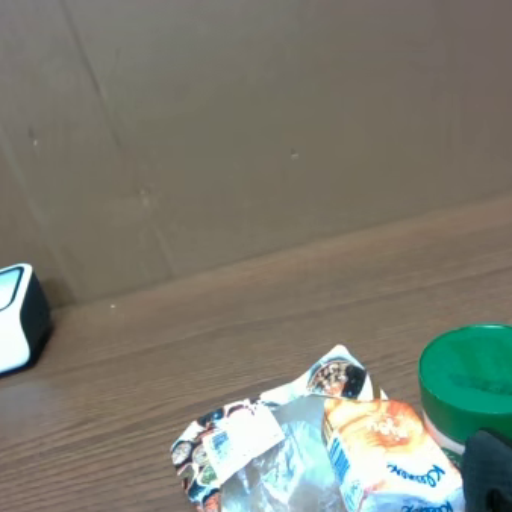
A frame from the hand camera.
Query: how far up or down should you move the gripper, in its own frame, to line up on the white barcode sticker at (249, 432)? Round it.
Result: 6 inches down
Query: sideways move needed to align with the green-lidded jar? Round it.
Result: 5 inches right
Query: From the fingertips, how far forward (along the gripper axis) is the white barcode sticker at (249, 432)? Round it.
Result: 7 inches
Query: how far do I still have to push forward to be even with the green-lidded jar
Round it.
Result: 5 inches
